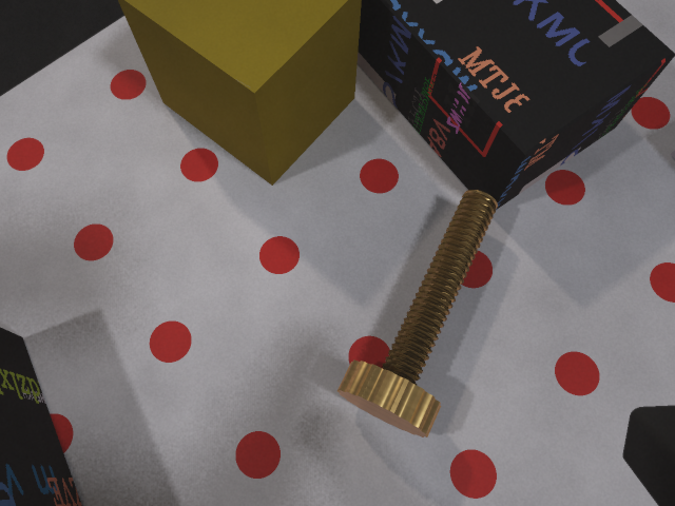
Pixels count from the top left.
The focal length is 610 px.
estimated depth of the box located at (508, 79) (cm) ... 18.4
more remote of the surface at (0, 215) and the bolt located at (422, 327) ... surface at (0, 215)
farthest of the surface at (320, 442) and the surface at (668, 86) ... surface at (668, 86)
distance camera to the block located at (252, 70) (cm) ... 16.8
estimated 3D distance, the block located at (252, 70) to the box located at (508, 79) (cm) ... 7.6
